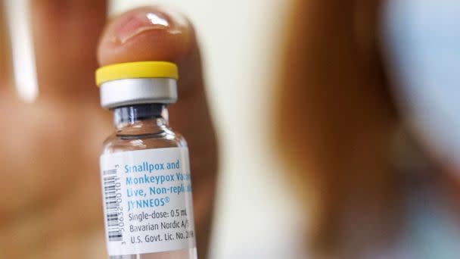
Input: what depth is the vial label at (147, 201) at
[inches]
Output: 5.8
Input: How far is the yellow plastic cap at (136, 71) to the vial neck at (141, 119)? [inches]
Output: 0.4
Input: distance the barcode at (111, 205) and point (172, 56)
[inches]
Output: 1.1
